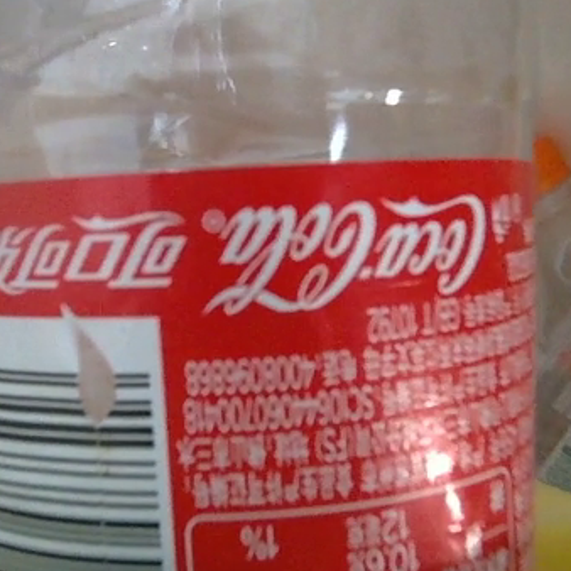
Which direction, left or right, would the orange cap at x=549, y=161 travel in this view if relocated farther from the gripper on the same side? right
If the gripper needs to retreat from the orange cap at x=549, y=161, does it go left or right from the camera's viewpoint? left
